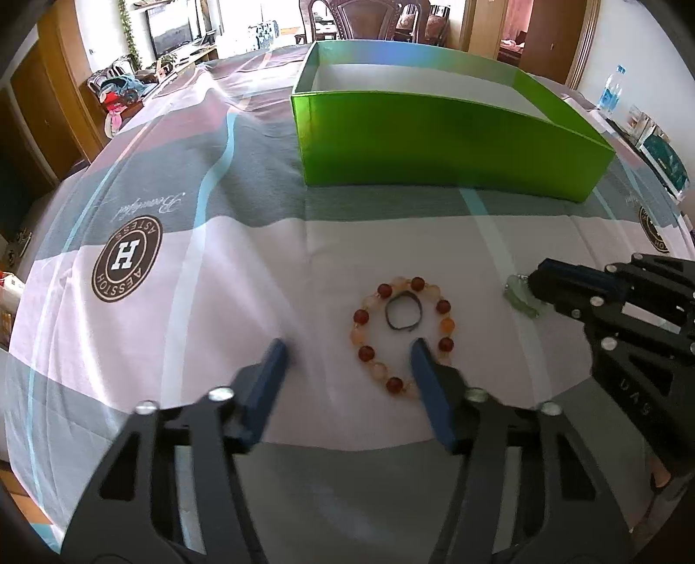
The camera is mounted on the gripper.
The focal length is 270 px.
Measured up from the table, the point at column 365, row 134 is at 1.7 inches.
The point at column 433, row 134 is 1.8 inches above the table.
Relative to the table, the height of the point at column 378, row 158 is 1.0 inches.
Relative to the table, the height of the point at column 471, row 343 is 0.0 inches.
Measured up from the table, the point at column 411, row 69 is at 1.5 inches.
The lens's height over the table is 5.0 inches.
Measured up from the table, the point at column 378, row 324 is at 0.0 inches.
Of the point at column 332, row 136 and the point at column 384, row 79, the point at column 384, row 79 is lower.
